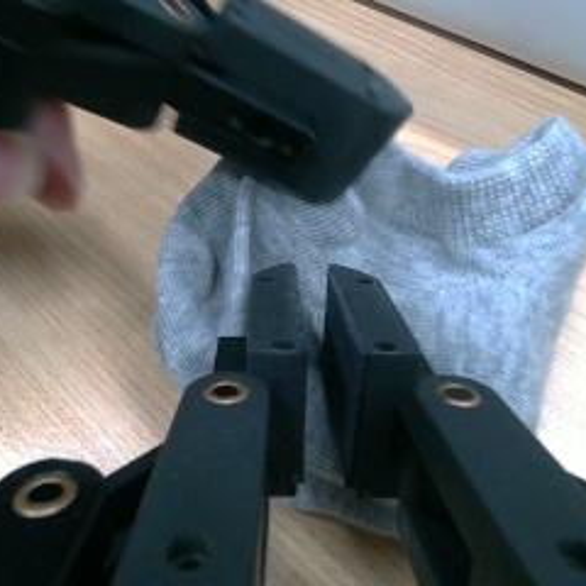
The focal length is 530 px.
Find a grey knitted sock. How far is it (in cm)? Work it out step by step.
Position in the image: (470, 233)
Edges: (171, 229), (576, 274)
Apparent size = √((576 − 171)² + (274 − 229)²) = 407 px
True size ≈ 7.8 cm
Distance = focal length × true size / apparent size = 530 × 7.8 / 407 = 10.2 cm
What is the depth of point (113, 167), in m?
0.16
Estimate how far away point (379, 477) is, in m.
0.08
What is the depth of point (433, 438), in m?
0.07
